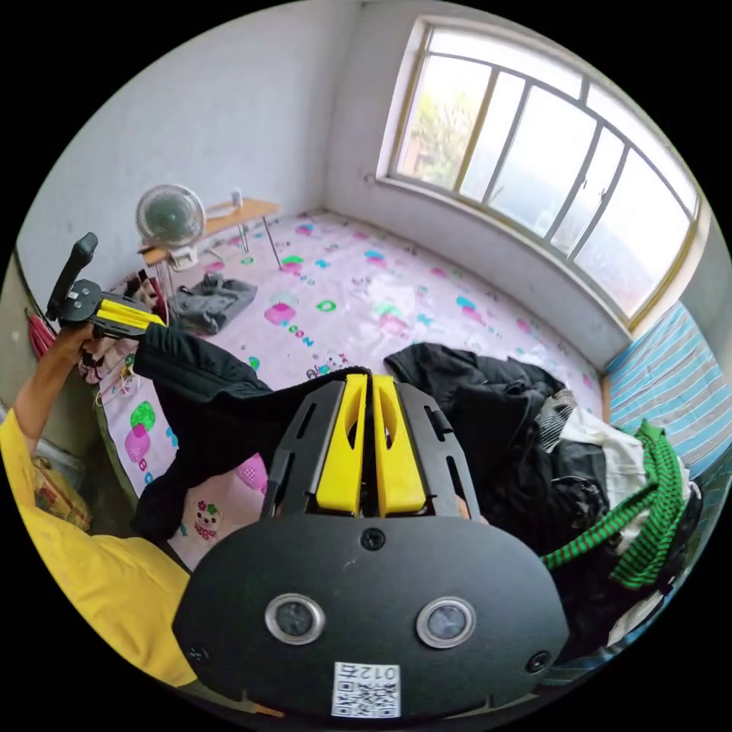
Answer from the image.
Prompt: Tell me the distance between the camera and point column 251, row 309. Answer in a sentence.
Response: The picture puts point column 251, row 309 at a depth of 102.3 centimetres.

Prompt: Estimate the camera's range to point column 510, row 412. Answer in a sentence.
Response: The distance between the lens and point column 510, row 412 is 57.1 centimetres.

Prompt: If I'm looking through this camera, how far away is point column 470, row 452? Answer in a sentence.
Response: Judging by eye, point column 470, row 452 is 63.3 centimetres from the camera.

